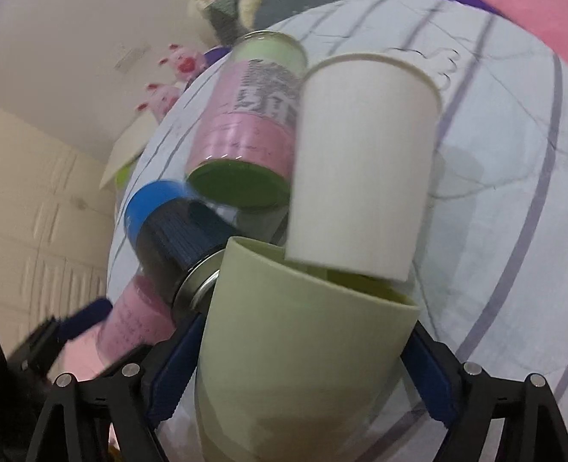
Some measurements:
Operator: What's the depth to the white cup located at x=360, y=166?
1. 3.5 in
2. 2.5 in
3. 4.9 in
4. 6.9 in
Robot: 1
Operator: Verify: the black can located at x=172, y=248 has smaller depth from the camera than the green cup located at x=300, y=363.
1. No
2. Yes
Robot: 1
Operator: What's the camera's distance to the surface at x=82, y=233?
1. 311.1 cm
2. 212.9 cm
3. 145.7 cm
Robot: 3
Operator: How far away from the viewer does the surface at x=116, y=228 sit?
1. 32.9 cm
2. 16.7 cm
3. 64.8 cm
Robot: 1
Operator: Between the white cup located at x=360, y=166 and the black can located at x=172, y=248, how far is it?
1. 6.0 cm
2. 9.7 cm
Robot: 2
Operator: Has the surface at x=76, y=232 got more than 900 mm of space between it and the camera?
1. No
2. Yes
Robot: 2
